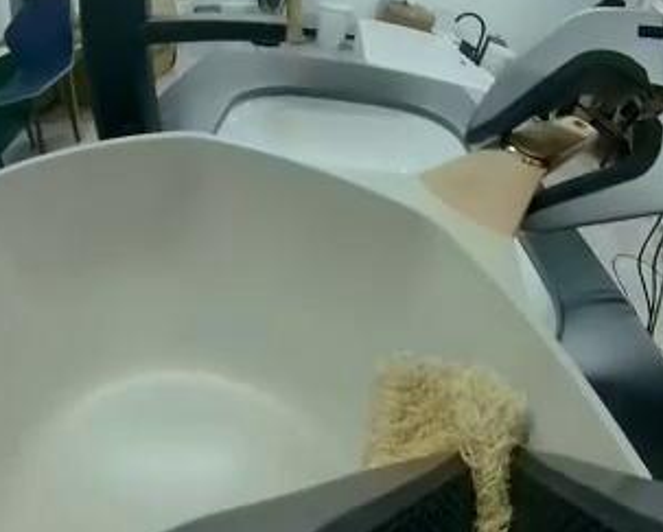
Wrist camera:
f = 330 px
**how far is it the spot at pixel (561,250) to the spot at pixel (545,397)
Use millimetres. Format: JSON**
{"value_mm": 245}

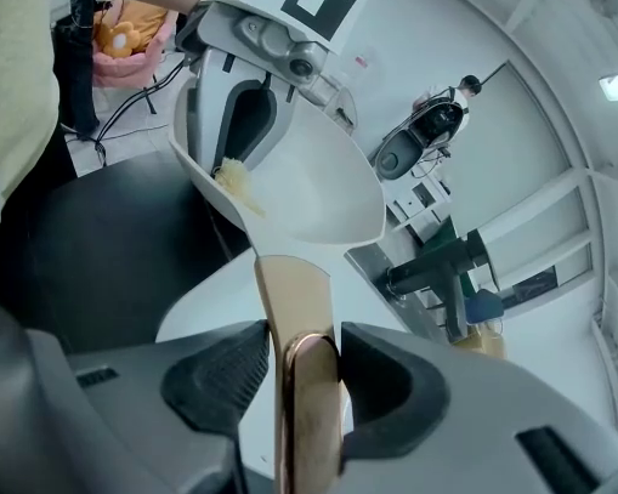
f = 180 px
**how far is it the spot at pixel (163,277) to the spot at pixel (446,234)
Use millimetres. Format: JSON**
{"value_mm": 2721}

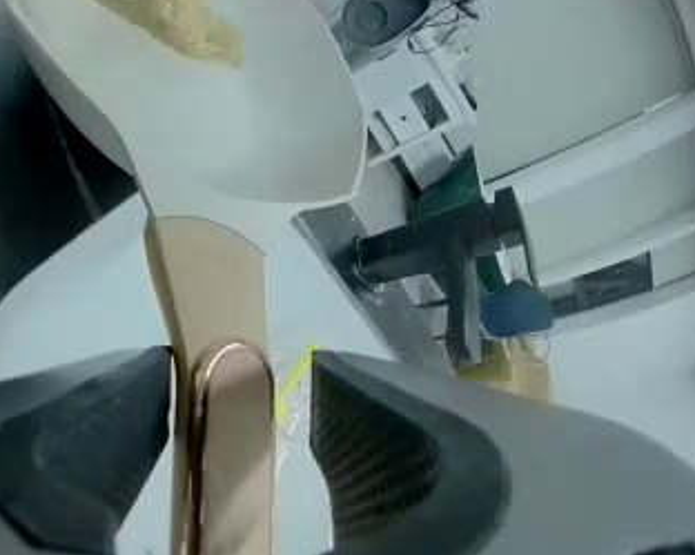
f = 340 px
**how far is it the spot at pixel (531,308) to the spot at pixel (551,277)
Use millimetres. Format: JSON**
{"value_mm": 1366}

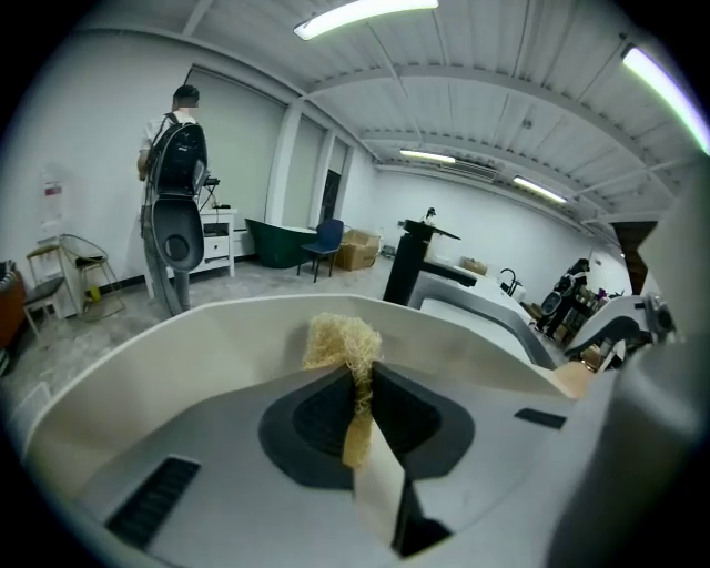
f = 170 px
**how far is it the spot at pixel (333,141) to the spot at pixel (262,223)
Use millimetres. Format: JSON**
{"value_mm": 2438}

